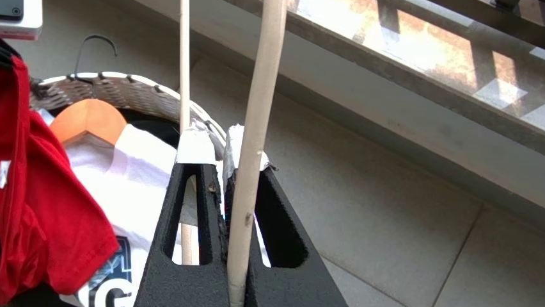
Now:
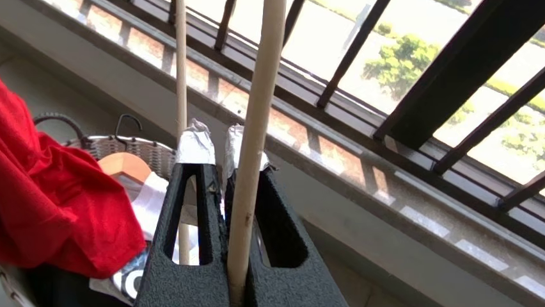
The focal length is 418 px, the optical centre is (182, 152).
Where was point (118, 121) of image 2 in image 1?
[127, 17]
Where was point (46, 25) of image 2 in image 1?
out of view
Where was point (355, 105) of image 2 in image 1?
out of view
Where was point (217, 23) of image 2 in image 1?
out of view
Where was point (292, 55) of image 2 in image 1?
out of view
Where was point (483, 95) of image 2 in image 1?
out of view
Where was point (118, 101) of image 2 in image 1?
out of view
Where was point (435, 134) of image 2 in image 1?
out of view
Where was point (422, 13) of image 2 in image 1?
out of view
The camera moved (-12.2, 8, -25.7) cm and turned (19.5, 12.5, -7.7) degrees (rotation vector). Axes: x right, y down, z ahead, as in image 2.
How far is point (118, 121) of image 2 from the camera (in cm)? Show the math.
Match in image 1: (127, 17)
Lens distortion: small
Without the rotation = (127, 17) rotated by (-19.5, -12.5, 7.7) degrees = (44, 149)
Shift in x = 44 - 118 = -74 px
Pixels from centre = 44 - 182 = -138 px
Depth = (focal length * move right - pixels from centre * move ahead) / shift = (418 * (-12.2) - (-138) * (-25.7)) / (-74) = (-5099.6 - 3546.6) / (-74) = -8646.2 / (-74) = 116.8 cm
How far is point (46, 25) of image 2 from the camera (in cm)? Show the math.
Match in image 1: out of view, so can't triangulate
Depth: about 108.3 cm
